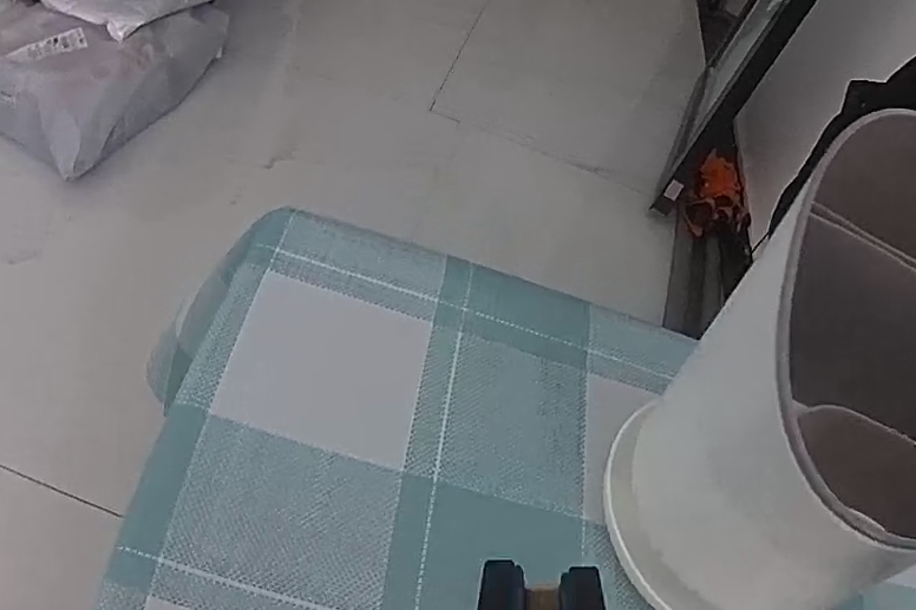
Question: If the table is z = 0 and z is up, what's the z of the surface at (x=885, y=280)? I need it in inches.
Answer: It's 5.4 in up.

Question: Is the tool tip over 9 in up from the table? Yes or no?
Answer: no

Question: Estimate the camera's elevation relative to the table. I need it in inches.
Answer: It's 9.1 in up.

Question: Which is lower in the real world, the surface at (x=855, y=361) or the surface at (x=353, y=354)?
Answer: The surface at (x=353, y=354) is lower.

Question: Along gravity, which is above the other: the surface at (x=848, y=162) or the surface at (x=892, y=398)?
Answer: The surface at (x=848, y=162) is higher.

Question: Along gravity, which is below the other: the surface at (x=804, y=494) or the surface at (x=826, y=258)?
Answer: The surface at (x=804, y=494) is lower.

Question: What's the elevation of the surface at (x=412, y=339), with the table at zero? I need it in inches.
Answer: It's 0.0 in up.

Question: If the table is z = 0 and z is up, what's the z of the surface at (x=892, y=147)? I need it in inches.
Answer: Its height is 6.5 in.

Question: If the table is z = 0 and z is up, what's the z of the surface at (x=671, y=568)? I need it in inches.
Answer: Its height is 1.1 in.

